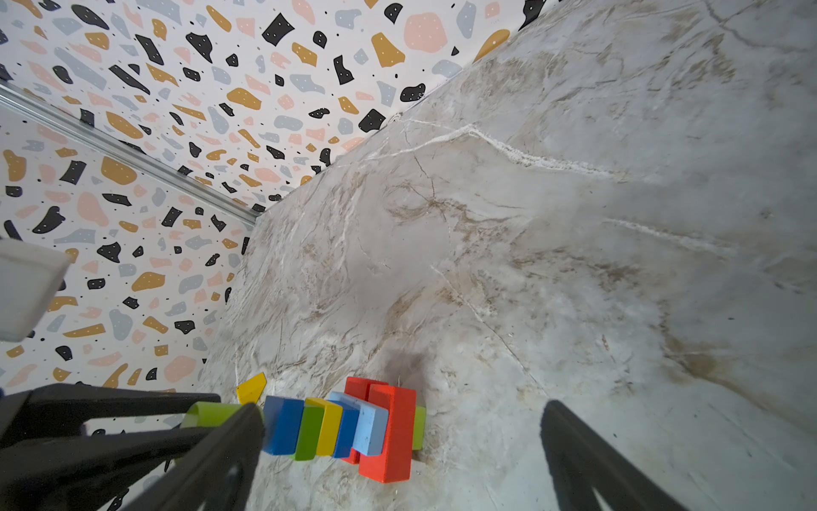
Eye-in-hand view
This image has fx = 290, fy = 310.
**Question:** Still short of the light blue slab at pixel 372,419 after the jaws advance 4.2cm straight ahead?
a) No b) Yes
**Answer:** b) Yes

**Question:** In the left-right direction, how far is the yellow block at pixel 333,410 from the fingers?
a) 4.9cm to the right b) 4.9cm to the left
**Answer:** b) 4.9cm to the left

**Question:** How much do the fingers need to go left or right to get in line with the blue block at pixel 282,409?
a) 7.6cm to the right b) 7.6cm to the left
**Answer:** b) 7.6cm to the left

**Question:** How far is the light blue slab at pixel 372,419 laterally from where the fingertips are?
a) 2.0cm to the right b) 2.0cm to the left
**Answer:** b) 2.0cm to the left

**Question:** how much further does the gripper need to advance to be level with the blue block at pixel 282,409
a) 4.4cm b) 3.1cm c) 6.2cm
**Answer:** c) 6.2cm

**Question:** Would the yellow block at pixel 333,410 remain out ahead of the end effector after it moves 4cm forward?
a) Yes b) No
**Answer:** a) Yes

